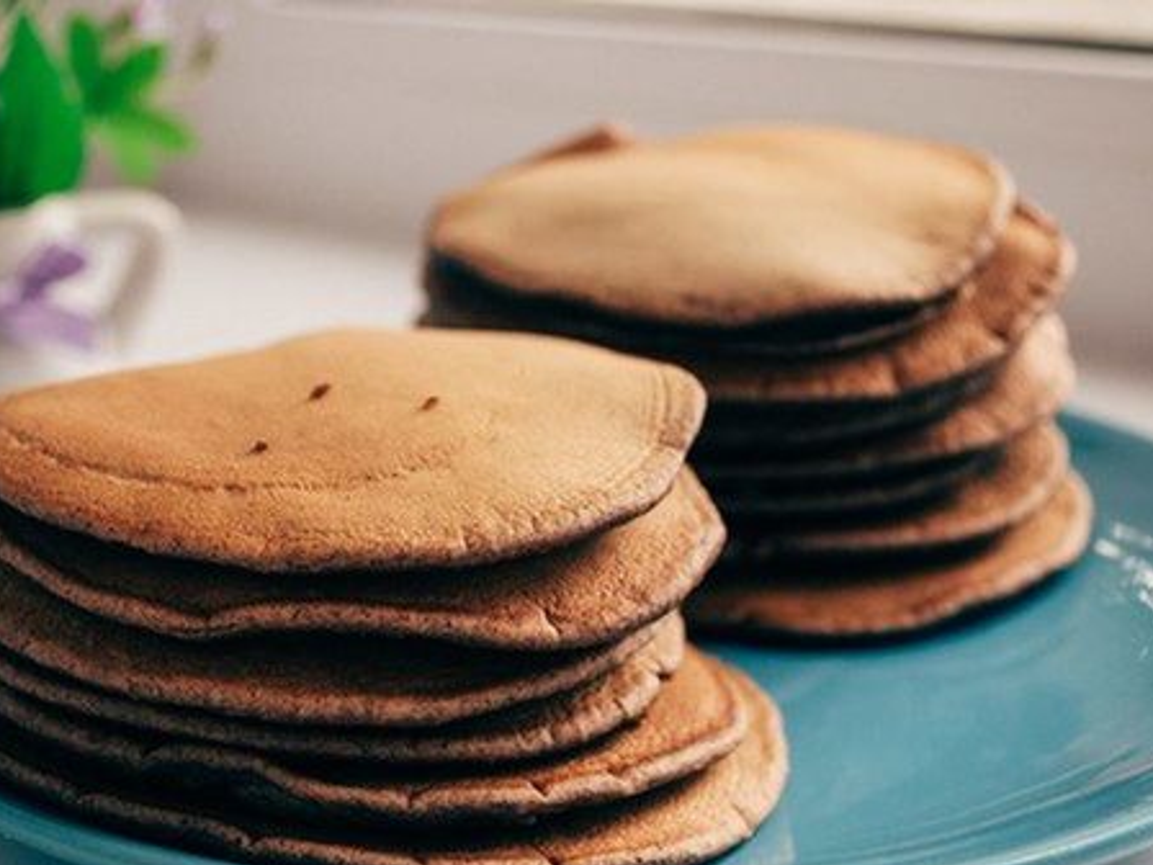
Operator: Depth-wise, the top pancake seen at [335, 446] or the pitcher handle seen at [142, 251]: which comes first? Tell me briefly.
Robot: the top pancake
Operator: Out of the green leaf seen at [32, 124] and the pancake seen at [420, 861], which is closer in? Answer in a sentence.
Robot: I'd say the pancake.
Operator: Looking from the camera, how much further away is the spot at [1007, 55] than the stack of pancakes seen at [351, 608], in mm? Tell me briefly.
Robot: Estimated 307 millimeters.
Operator: how far away is the pitcher handle seen at [142, 251] from the stack of pancakes seen at [351, 608]
I need it in mm. Tell me briefly.
Robot: approx 267 millimeters
Operator: Assess if the spot at [235, 328] is at a larger distance from the camera than the spot at [503, 289].
Robot: yes
Operator: depth from camera for the spot at [673, 317]
I need it in mm. Tell me briefly.
Robot: 538 millimeters from the camera.
